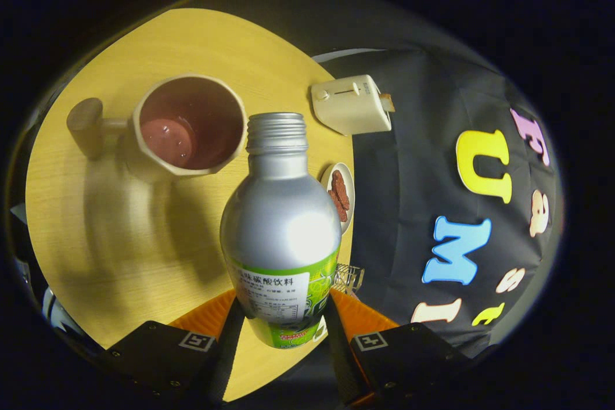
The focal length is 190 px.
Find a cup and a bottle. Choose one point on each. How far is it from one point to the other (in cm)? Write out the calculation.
Cup: at (183, 130), depth ~ 18.5 cm
Bottle: at (280, 232), depth ~ 7.5 cm
Gap across the image ~ 17.8 cm
Depth gap = 18.5 - 7.5 = 11.0 cm
Total distance = sqrt(gap across the image**2 + depth gap**2) = sqrt(17.8**2 + 11.0**2) = 20.9 cm
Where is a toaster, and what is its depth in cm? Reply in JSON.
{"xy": [352, 104], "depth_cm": 36.0}
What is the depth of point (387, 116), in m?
0.42
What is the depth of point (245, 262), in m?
0.08
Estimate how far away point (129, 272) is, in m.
0.15
